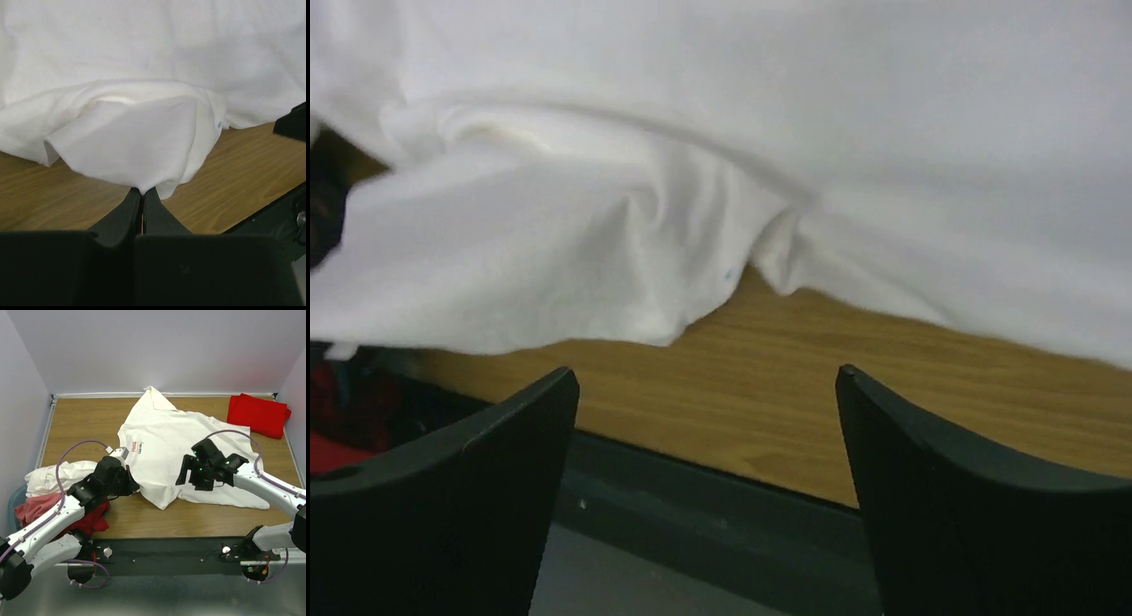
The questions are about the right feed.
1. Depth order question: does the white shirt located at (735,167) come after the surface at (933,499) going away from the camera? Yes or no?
Yes.
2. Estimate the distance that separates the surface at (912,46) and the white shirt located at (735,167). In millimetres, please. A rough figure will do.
About 81 millimetres.
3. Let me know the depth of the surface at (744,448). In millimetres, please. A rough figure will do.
About 300 millimetres.
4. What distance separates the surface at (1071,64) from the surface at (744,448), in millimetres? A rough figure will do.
About 236 millimetres.
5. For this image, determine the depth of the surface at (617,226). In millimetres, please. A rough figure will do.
About 215 millimetres.
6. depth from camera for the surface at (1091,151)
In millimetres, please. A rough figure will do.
About 161 millimetres.
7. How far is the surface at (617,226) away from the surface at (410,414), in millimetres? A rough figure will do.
About 336 millimetres.
